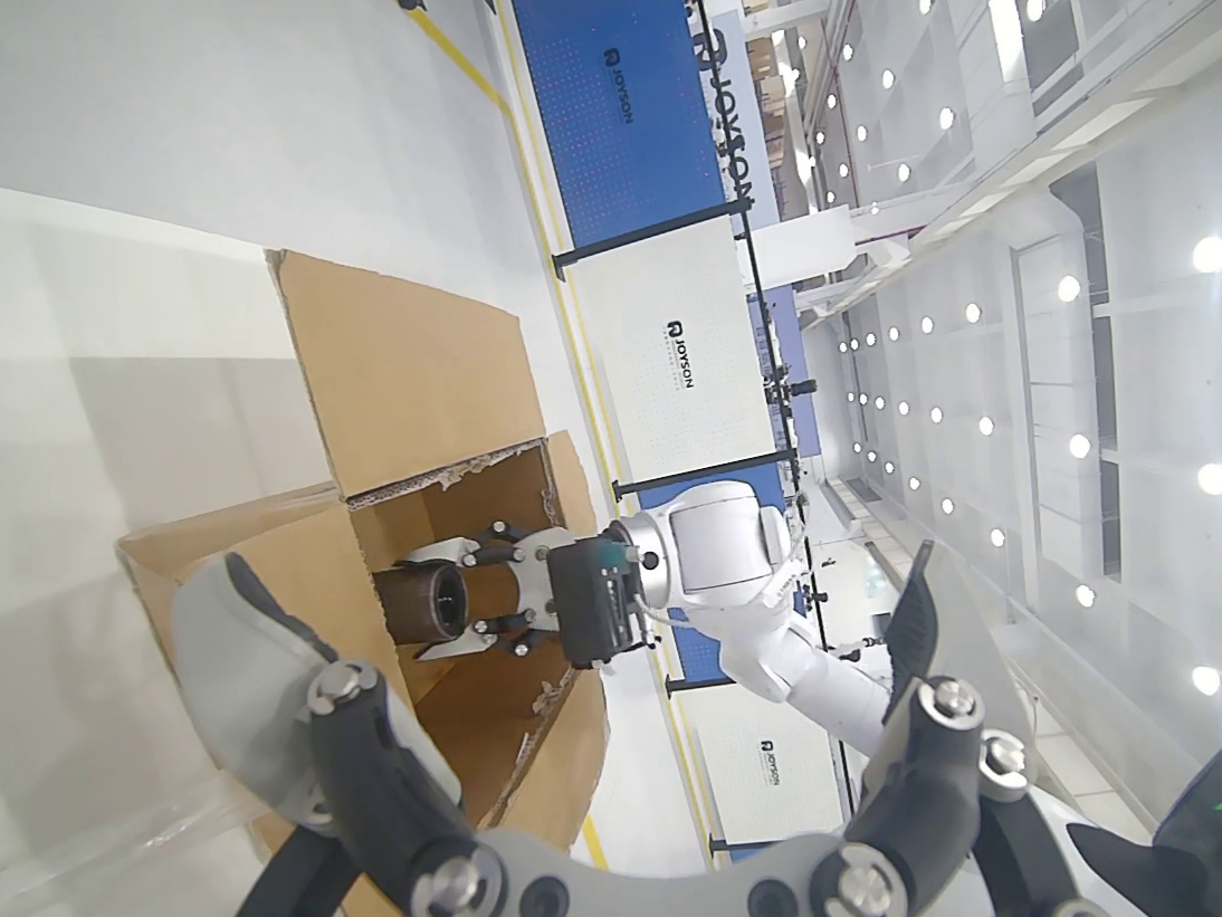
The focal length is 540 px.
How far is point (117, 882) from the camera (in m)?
0.25
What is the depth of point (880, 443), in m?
7.66
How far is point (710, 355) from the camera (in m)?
3.06
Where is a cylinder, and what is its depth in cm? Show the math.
Pixel: (427, 599)
Edges: (414, 560), (435, 645)
Span in pixels = √((435 - 414)² + (645 - 560)²) = 88 px
Actual span ≈ 5.8 cm
Distance from the camera = focal length × actual span / span in pixels = 540 × 5.8 / 88 = 35.6 cm
